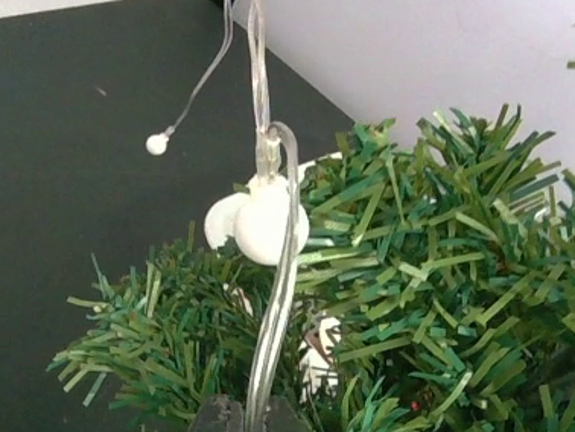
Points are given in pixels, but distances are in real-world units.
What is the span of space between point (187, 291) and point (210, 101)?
540 millimetres

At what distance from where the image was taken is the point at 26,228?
1.552 ft

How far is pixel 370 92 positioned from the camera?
88.3 centimetres

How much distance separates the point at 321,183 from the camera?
0.451 feet

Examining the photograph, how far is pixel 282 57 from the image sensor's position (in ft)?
3.08

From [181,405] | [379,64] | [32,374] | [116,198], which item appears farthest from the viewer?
[379,64]

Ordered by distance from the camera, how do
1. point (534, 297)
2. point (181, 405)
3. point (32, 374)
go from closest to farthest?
point (534, 297)
point (181, 405)
point (32, 374)

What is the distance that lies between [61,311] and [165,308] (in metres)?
0.28

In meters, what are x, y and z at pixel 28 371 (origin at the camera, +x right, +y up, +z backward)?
(-0.179, -0.107, -0.398)

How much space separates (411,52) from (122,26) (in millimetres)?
387

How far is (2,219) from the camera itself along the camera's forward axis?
0.47 meters

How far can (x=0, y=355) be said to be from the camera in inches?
15.59

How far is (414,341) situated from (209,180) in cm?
49.1

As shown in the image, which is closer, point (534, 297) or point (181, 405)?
point (534, 297)

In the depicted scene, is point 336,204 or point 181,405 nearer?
point 336,204

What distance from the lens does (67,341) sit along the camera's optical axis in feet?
1.40

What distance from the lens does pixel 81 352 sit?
173 millimetres

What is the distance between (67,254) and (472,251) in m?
0.41

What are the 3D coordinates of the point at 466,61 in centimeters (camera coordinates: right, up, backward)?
(23.3, 20.2, -79.8)

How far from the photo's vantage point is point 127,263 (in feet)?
1.64

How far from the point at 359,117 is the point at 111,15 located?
1.262ft

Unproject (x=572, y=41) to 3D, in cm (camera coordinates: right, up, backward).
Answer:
(33.5, 20.5, -72.5)

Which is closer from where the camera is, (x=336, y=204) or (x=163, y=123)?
(x=336, y=204)
